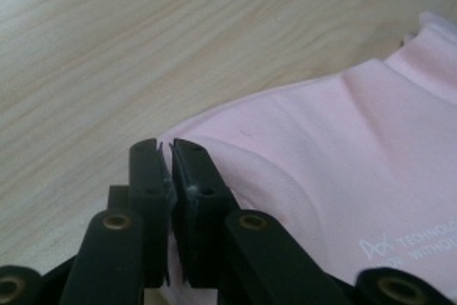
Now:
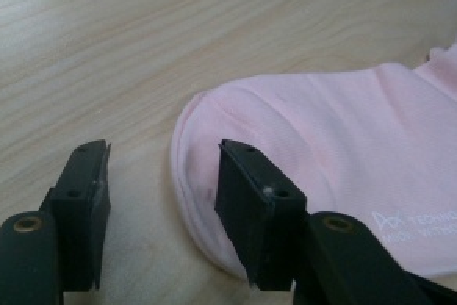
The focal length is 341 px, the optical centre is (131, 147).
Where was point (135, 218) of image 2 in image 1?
hidden
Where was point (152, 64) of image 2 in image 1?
[114, 100]
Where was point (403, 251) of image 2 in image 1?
hidden
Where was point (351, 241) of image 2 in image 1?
on the gripper
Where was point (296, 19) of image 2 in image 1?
[268, 29]
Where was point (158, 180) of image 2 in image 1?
hidden
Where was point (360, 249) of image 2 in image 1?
on the gripper
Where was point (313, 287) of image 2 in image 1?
on the gripper
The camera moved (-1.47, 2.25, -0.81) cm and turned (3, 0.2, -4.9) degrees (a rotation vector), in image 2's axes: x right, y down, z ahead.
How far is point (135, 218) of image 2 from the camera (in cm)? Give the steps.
In image 1: hidden, so can't triangulate
Depth ~ 11.0 cm
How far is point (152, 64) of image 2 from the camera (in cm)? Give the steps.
In image 1: (114, 100)
Lens distortion: small
With the camera's turn undone = (114, 100) rotated by (-3, -0.2, 4.9) degrees = (116, 117)
Disparity in y = 117 - 64 = 53 px
Pixels from centre = 117 - 147 = -30 px
Depth = (focal length * move down - pixels from centre * move ahead) / disparity = (341 * 2.25 - (-30) * (-0.81)) / 53 = (767.25 - 24.3) / 53 = 742.95 / 53 = 14.0 cm
